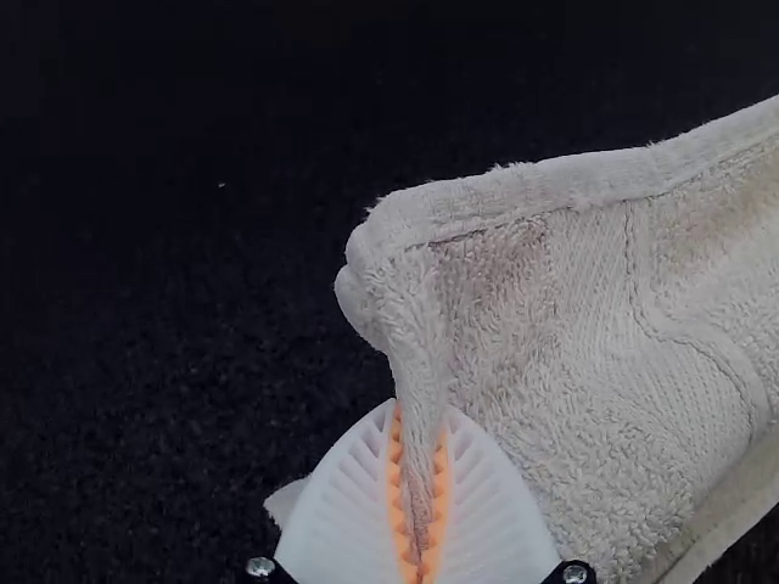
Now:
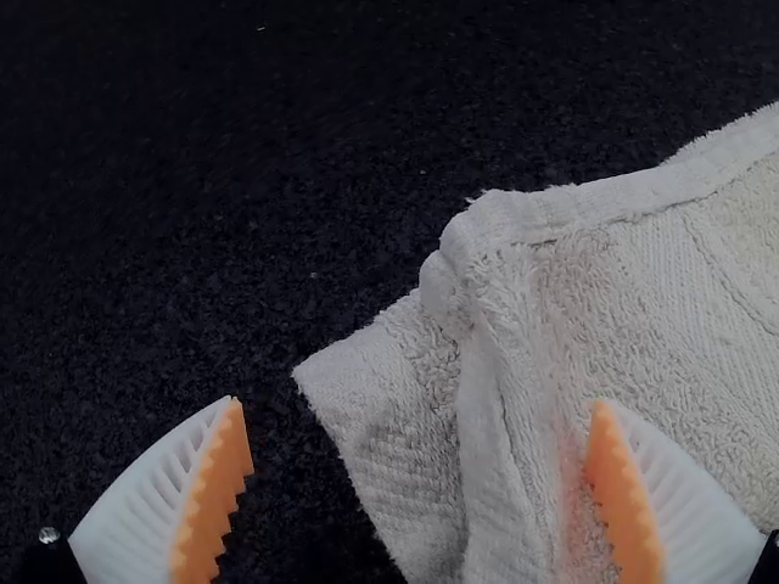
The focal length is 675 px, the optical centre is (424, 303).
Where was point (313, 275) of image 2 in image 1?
[274, 423]
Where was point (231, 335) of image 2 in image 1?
[212, 469]
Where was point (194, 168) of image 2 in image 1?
[172, 322]
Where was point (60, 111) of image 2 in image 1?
[49, 249]
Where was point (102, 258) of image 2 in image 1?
[102, 397]
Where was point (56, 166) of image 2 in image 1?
[52, 305]
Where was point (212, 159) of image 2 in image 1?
[187, 315]
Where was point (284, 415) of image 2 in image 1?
[256, 532]
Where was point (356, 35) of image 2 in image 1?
[303, 197]
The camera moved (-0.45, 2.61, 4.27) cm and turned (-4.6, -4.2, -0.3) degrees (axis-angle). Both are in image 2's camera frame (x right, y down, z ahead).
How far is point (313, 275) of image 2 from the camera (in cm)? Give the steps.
In image 1: (274, 423)
Lens distortion: small
With the camera's turn undone = (274, 423) rotated by (4.6, 4.2, 0.3) degrees = (326, 366)
Shift in y = 366 - 275 = 91 px
Pixels from centre = 366 - 303 = 63 px
Depth = (focal length * move down - pixels from centre * move ahead) / shift = (675 * 2.61 - 63 * 4.27) / 91 = (1761.75 - 269.01) / 91 = 1492.74 / 91 = 16.4 cm
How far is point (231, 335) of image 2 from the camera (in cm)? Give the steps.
In image 1: (212, 469)
Lens distortion: too large to triangulate
Depth ≈ 14.9 cm
